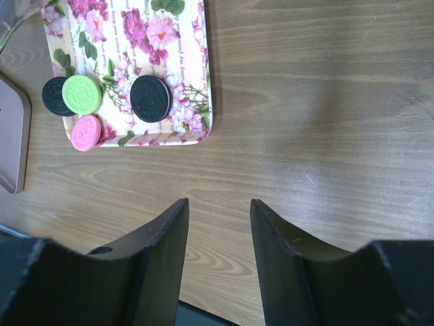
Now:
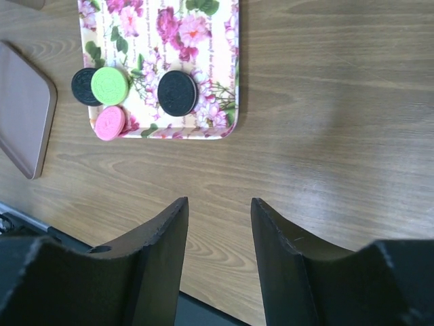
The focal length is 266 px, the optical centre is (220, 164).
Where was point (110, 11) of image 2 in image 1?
[76, 16]
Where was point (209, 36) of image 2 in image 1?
[178, 37]
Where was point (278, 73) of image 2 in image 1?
[250, 72]
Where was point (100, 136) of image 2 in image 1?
[76, 147]
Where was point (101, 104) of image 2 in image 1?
[75, 114]
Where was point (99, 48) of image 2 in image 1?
[68, 55]
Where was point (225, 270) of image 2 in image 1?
[214, 274]
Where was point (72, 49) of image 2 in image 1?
[41, 57]
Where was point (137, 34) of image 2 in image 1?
[105, 39]
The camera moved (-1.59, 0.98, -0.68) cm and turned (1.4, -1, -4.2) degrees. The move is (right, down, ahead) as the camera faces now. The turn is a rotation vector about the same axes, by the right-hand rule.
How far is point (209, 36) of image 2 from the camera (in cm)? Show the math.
Match in image 1: (178, 37)
Lens distortion: small
Without the rotation = (178, 37) rotated by (-1.4, 1, 4.2) degrees = (192, 43)
Shift in x = 192 − 209 = -17 px
Pixels from centre = 192 − 220 = -28 px
Depth = (focal length × move right − pixels from centre × move ahead) / shift = (266 × (-1.59) − (-28) × (-0.68)) / (-17) = (-422.94 − 19.04) / (-17) = -441.98 / (-17) = 26.0 cm
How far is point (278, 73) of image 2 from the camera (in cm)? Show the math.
Match in image 1: (250, 72)
Lens distortion: small
Without the rotation = (250, 72) rotated by (-1.4, 1, 4.2) degrees = (261, 82)
Shift in x = 261 − 278 = -17 px
Pixels from centre = 261 − 220 = 41 px
Depth = (focal length × move right − pixels from centre × move ahead) / shift = (266 × (-1.59) − 41 × (-0.68)) / (-17) = (-422.94 − (-27.88)) / (-17) = -395.06 / (-17) = 23.2 cm
